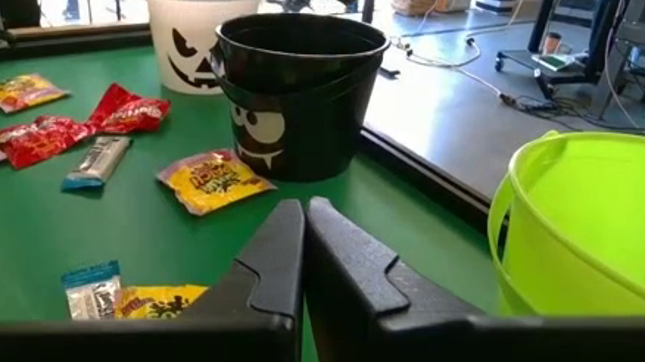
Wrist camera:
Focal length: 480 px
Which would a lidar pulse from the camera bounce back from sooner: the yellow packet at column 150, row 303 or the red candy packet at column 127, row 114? The yellow packet.
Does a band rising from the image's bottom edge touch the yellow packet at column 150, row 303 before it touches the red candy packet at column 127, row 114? Yes.
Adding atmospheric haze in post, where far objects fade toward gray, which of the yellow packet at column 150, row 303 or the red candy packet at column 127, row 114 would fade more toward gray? The red candy packet.
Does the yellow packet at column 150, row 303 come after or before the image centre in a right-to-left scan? After.
